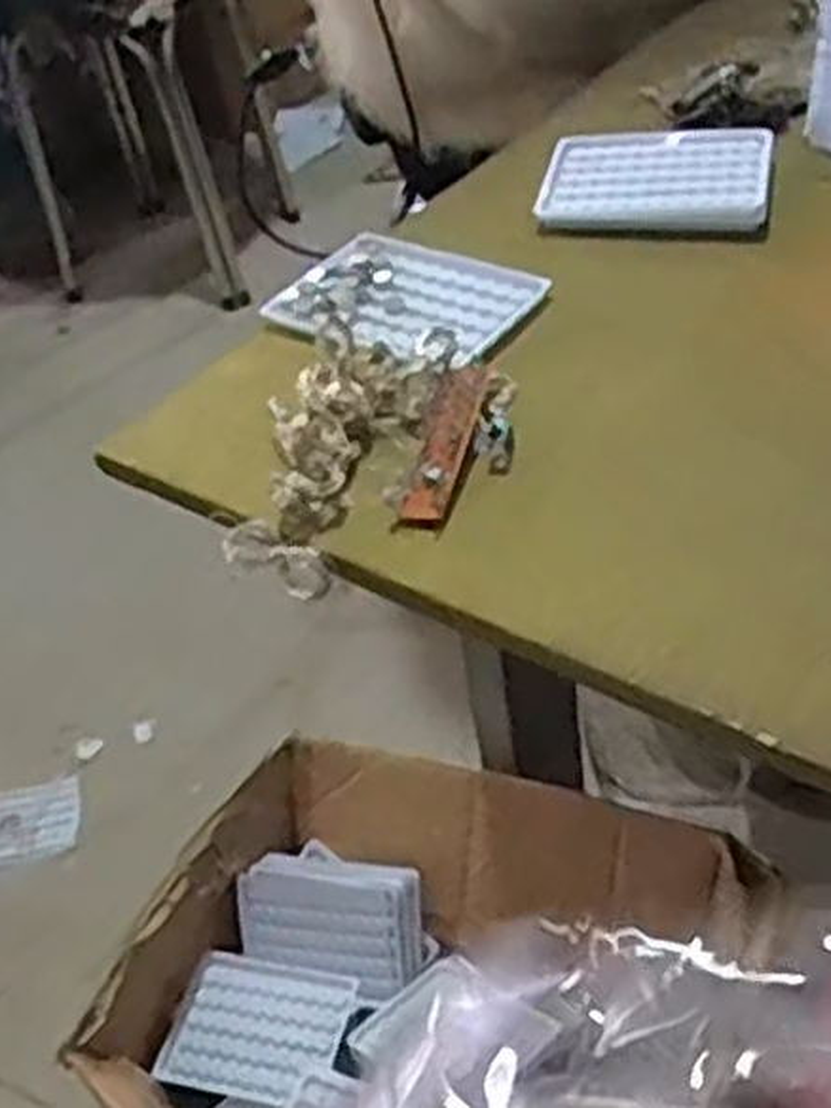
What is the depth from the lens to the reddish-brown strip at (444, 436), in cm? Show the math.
Edges: (470, 365), (421, 527)
True span parallel to the image plane ~ 7.7 cm
Span in the image = sqrt((470 - 421)**2 + (527 - 365)**2) = 169 px
Focal length ~ 1290 px
Distance = focal length * true span / span in the image = 1290 * 7.7 / 169 = 58.8 cm
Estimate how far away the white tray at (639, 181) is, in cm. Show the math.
Edges: (542, 181), (771, 181)
True span parallel to the image plane ~ 13.5 cm
Span in the image = 771 - 542 = 229 px
Distance = focal length * true span / span in the image = 1290 * 13.5 / 229 = 76.0 cm
